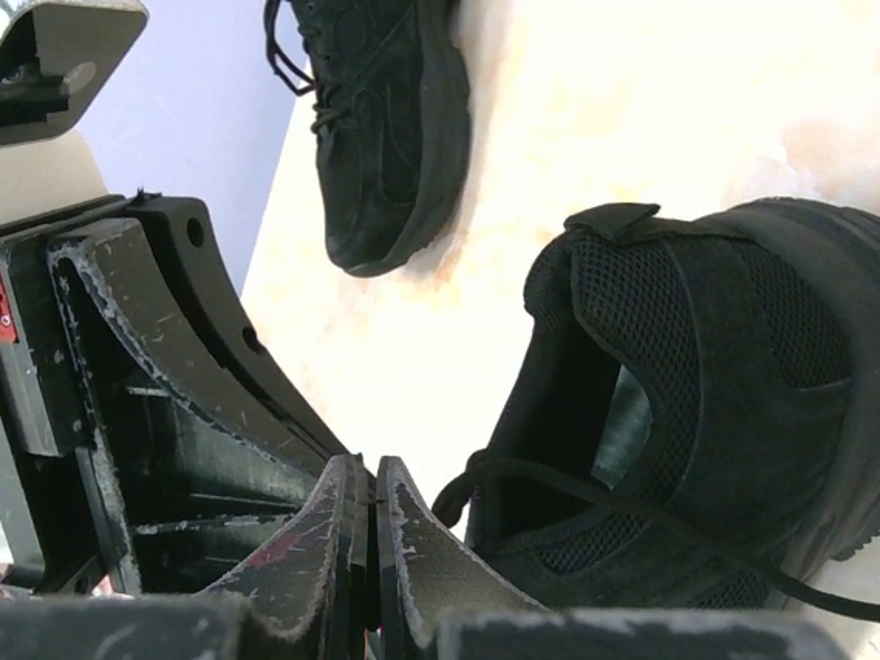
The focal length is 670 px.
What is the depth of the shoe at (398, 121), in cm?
39.8
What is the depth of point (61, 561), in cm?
17.0
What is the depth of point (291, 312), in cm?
62.0
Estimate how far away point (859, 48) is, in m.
0.217
